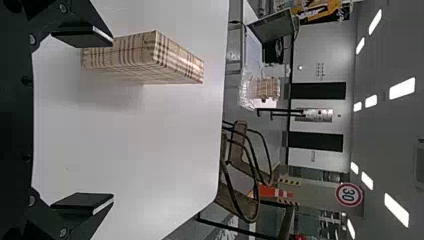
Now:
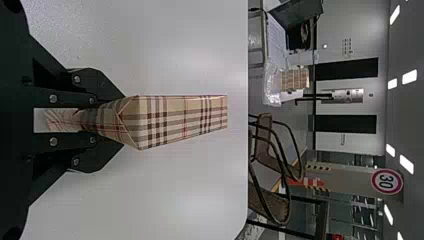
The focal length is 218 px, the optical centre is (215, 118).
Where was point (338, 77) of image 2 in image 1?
[311, 97]
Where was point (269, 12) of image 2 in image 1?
[248, 26]
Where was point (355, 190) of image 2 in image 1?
[322, 203]
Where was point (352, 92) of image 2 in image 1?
[323, 112]
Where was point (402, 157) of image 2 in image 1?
[364, 174]
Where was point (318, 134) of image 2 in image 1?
[291, 150]
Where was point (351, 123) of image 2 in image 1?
[321, 141]
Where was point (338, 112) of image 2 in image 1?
[310, 130]
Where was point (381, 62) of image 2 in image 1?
[348, 87]
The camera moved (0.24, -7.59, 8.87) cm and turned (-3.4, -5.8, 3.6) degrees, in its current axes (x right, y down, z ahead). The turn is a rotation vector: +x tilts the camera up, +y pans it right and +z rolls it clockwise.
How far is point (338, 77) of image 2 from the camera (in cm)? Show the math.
Match in image 1: (311, 97)
Lens distortion: small
Corrected for the turn = (311, 97) rotated by (3.4, 5.8, -3.6) degrees = (338, 75)
Disparity in y = 75 - 77 = -2 px, too small to triangulate
Estimated depth ~ 942.9 cm
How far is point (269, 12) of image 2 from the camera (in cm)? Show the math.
Match in image 1: (248, 26)
Lens distortion: small
Corrected for the turn = (248, 26) rotated by (3.4, 5.8, -3.6) degrees = (266, 6)
Disparity in y = 6 - 12 = -6 px, too small to triangulate
Estimated depth ~ 104.3 cm
